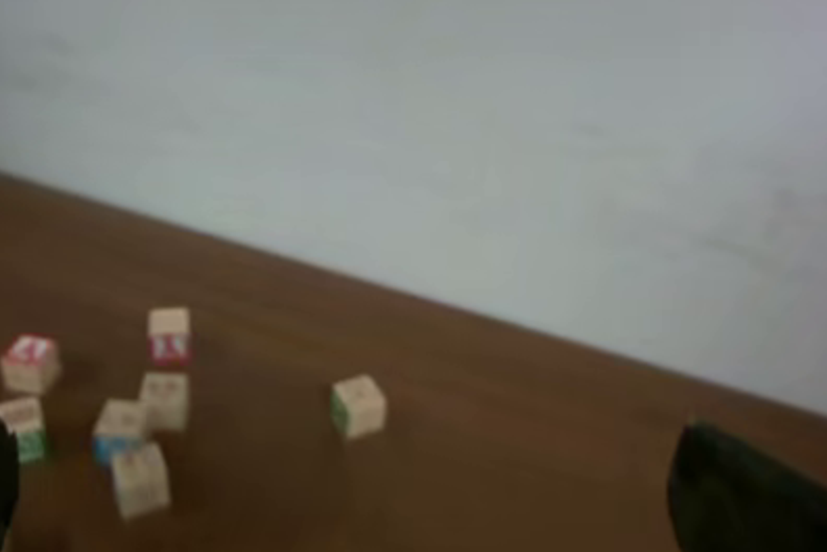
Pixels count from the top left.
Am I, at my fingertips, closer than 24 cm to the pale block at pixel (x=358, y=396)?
no

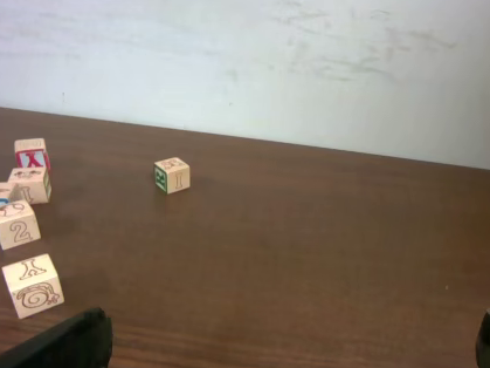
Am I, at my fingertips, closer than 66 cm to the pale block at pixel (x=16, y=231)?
yes

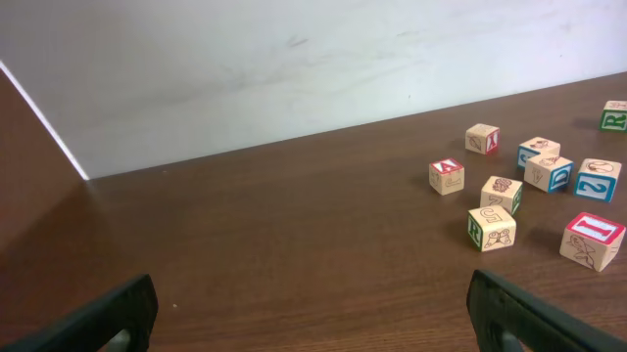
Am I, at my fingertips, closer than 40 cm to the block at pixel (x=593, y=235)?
yes

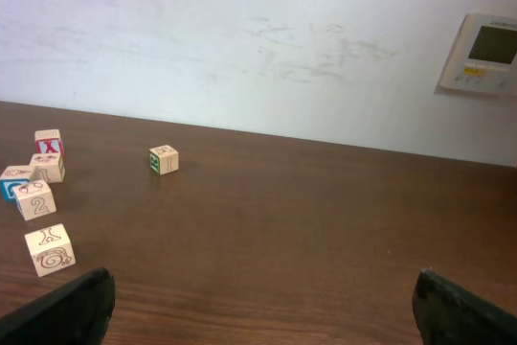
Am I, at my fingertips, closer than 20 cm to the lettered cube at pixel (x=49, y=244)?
no

